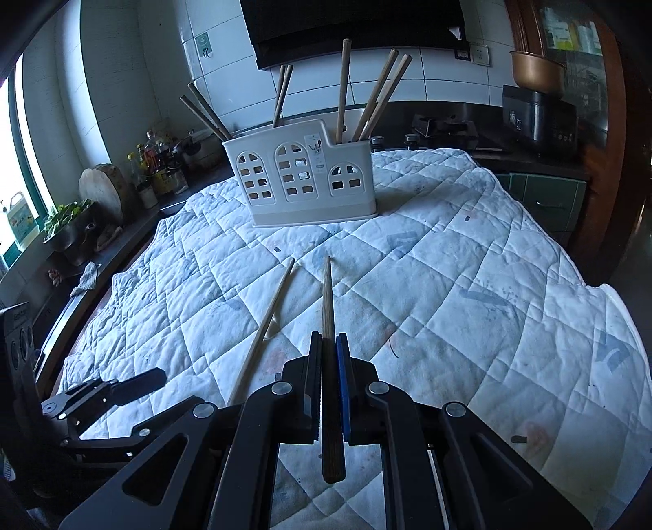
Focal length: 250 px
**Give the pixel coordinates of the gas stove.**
(443, 122)

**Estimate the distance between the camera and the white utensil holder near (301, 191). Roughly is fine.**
32 cm

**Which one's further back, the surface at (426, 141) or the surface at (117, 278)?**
the surface at (426, 141)

